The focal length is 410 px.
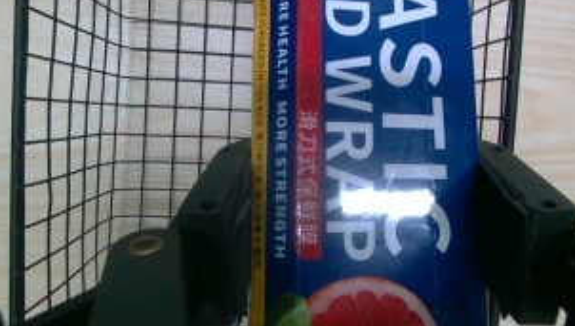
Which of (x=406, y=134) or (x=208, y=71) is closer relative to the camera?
(x=406, y=134)

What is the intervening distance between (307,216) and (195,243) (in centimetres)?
1.9

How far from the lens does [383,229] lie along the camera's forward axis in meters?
0.07

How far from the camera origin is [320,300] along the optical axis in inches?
2.74

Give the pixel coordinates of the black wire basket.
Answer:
(107, 105)

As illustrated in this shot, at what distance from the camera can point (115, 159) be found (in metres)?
0.20

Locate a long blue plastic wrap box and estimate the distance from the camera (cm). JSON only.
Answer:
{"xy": [374, 143], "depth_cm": 7.6}

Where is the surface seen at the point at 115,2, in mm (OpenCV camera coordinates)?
(-78, -73, 191)

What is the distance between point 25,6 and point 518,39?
0.15m

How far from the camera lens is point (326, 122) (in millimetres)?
77

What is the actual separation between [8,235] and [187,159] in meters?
0.09

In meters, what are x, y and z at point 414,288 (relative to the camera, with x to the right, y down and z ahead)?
(0.022, 0.022, 0.071)

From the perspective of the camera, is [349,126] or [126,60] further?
[126,60]

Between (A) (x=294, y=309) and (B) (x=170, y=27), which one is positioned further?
(B) (x=170, y=27)

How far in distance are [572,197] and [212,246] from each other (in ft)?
0.71

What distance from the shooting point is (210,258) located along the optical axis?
72mm

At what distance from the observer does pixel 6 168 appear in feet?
0.66

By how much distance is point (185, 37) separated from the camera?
0.637ft

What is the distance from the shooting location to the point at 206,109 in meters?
0.20
